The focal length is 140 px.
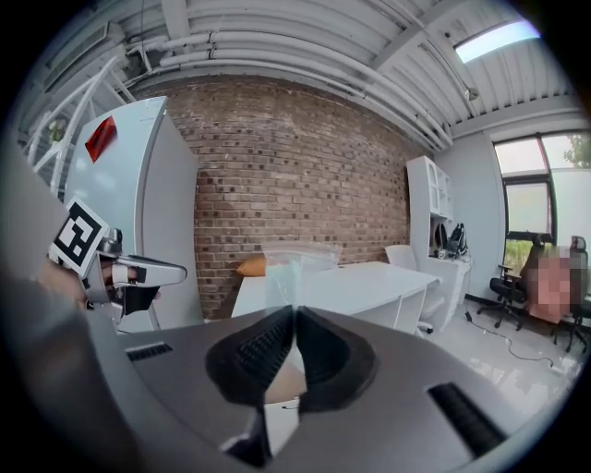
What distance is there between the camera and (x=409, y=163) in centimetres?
131.2

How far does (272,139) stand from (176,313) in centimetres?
126.4

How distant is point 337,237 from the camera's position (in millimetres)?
1165

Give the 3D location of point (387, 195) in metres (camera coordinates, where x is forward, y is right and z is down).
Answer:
(1.333, 0.984, -0.477)

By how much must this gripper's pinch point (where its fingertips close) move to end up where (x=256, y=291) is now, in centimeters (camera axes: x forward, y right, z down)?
(54.4, -19.8, 20.8)

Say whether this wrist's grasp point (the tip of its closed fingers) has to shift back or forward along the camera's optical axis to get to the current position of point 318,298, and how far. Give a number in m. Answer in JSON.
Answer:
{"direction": "forward", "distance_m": 0.491}

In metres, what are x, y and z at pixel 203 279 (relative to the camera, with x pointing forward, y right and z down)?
(0.865, -0.673, 0.291)

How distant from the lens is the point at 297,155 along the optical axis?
1012mm

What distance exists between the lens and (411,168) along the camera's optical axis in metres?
1.302

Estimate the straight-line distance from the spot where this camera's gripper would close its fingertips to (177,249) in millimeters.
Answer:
735

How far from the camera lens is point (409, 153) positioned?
1.474m

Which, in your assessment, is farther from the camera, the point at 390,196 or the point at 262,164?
the point at 390,196

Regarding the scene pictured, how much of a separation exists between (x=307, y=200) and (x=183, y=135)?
111.2 cm

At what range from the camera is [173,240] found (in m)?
0.512

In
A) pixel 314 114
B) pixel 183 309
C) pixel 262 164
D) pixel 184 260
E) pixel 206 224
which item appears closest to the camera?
pixel 183 309

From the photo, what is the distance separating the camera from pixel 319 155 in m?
1.067

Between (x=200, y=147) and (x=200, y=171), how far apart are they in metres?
0.197

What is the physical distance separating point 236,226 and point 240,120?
85.1 cm

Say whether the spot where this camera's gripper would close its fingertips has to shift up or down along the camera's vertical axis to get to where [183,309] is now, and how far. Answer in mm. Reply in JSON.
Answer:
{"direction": "down", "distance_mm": 305}

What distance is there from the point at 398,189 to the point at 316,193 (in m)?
1.119

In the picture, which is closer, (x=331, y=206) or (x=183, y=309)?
(x=183, y=309)

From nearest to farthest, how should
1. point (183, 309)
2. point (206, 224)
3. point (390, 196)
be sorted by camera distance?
point (183, 309) < point (206, 224) < point (390, 196)

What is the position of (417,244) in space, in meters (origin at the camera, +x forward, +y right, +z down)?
(1.310, 1.388, 0.063)

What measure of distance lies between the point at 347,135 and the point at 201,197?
1.407 m

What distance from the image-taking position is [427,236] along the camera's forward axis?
120.0 cm

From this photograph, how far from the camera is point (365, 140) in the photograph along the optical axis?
3.984 ft
